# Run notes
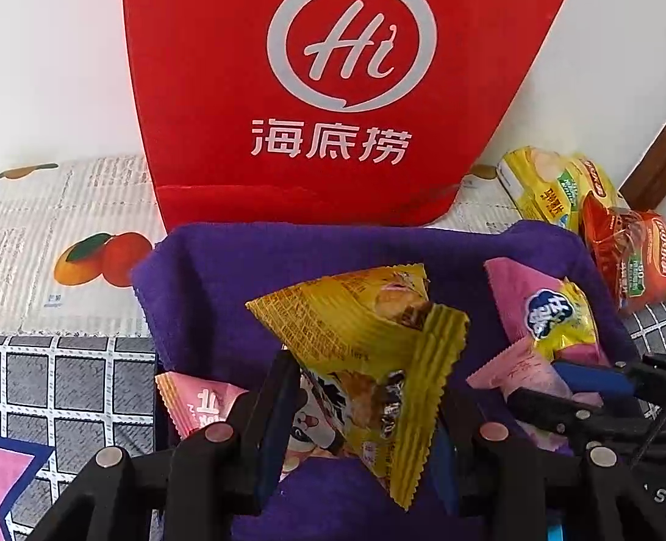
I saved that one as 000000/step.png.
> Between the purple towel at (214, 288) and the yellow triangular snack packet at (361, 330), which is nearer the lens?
the yellow triangular snack packet
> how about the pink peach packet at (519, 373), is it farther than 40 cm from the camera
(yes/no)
no
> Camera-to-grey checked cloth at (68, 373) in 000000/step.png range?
~18.4 cm
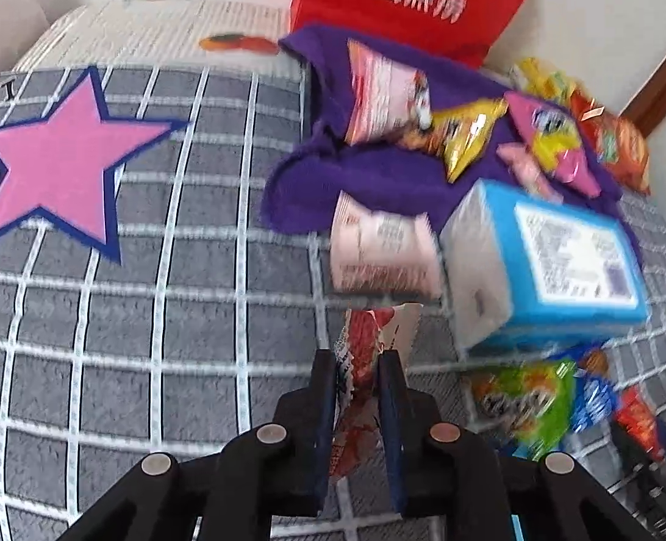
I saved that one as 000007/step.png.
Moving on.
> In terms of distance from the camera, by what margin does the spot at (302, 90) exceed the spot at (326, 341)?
~9.9 cm
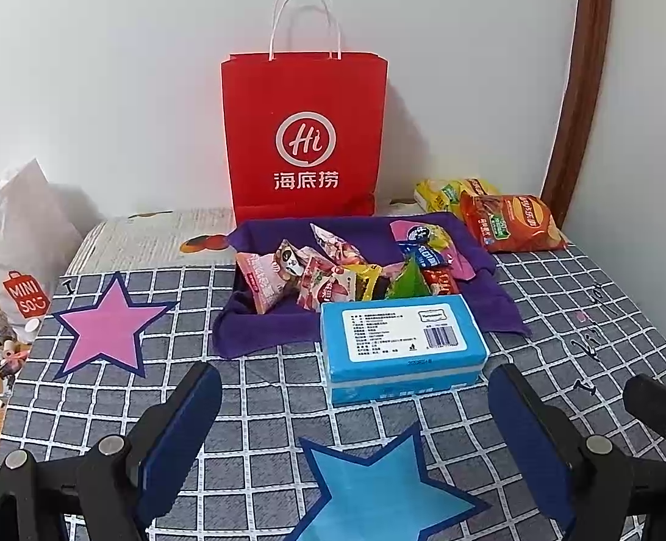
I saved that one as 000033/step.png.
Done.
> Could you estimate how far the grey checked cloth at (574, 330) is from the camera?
~42.5 cm
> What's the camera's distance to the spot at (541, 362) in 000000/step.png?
~19.4 cm
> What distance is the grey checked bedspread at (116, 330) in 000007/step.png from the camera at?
~16.3 cm
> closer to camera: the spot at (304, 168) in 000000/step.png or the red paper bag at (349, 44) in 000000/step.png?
the red paper bag at (349, 44) in 000000/step.png
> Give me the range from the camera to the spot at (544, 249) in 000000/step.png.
~28.0 cm
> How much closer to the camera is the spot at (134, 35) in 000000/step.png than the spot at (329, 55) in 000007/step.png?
17.5 cm
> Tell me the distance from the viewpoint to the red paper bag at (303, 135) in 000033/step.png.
~50.0 cm
